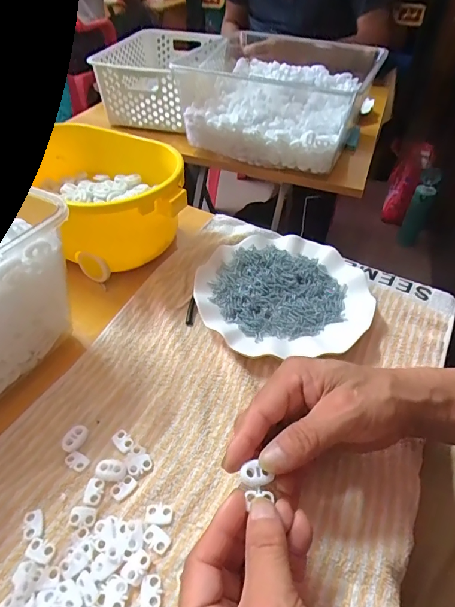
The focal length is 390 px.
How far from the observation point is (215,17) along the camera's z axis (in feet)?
4.81

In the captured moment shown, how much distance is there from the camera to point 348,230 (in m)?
1.56

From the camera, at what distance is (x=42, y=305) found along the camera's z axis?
0.33 m

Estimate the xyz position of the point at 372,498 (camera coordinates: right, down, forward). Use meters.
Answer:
(0.108, 0.145, 0.293)

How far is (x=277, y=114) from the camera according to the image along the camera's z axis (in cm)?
65.9

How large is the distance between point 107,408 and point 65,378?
52mm

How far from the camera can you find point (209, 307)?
0.40m

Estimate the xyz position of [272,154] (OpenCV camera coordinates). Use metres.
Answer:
(0.073, -0.243, 0.641)

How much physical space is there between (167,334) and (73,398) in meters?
0.10

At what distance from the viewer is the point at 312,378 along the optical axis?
0.27 metres

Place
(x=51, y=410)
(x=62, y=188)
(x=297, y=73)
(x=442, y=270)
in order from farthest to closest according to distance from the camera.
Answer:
(x=442, y=270), (x=297, y=73), (x=62, y=188), (x=51, y=410)

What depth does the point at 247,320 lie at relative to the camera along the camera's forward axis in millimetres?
396

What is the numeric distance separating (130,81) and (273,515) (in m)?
0.72

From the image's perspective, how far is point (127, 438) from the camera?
1.034 ft

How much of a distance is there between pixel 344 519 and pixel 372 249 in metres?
1.45

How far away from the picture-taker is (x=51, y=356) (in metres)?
0.41

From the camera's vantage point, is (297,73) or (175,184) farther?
(297,73)

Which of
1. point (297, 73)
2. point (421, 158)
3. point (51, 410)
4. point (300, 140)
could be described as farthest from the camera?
point (421, 158)

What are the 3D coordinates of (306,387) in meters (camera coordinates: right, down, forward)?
(0.053, 0.056, 0.266)

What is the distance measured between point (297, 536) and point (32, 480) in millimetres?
196

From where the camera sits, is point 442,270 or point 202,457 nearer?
point 202,457

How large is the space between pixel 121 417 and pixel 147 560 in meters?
0.11

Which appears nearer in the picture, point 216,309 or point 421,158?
point 216,309
